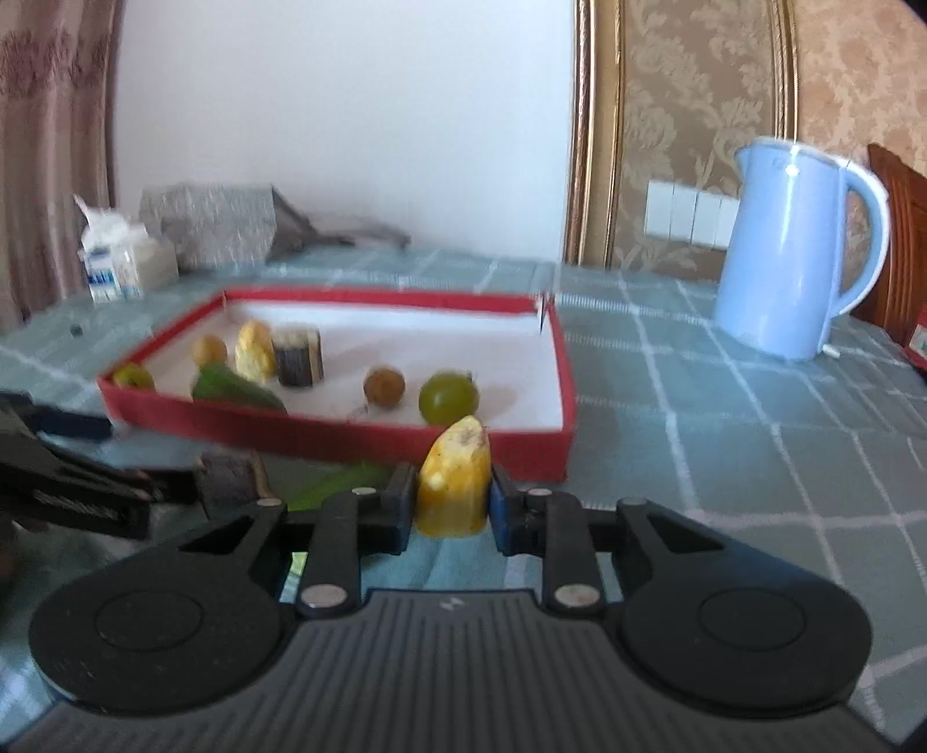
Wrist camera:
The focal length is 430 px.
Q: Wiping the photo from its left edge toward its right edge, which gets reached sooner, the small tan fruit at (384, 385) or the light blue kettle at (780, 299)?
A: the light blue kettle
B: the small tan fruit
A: B
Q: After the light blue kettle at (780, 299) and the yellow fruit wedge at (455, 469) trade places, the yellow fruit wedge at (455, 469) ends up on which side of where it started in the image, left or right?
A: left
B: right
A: B
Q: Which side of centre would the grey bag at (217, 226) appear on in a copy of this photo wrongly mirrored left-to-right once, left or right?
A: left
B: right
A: B
